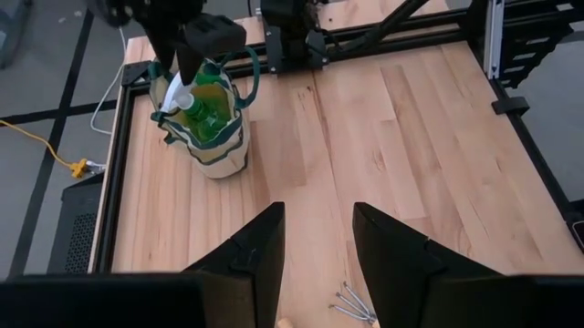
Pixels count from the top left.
**Estimate the left/right move needed to align the gripper with the bag at pixel <220, 154>.**
left 12.0 cm

**80 cm forward along the gripper axis — would that still leave it short of the bag at pixel <220, 154>? True or false?**
false

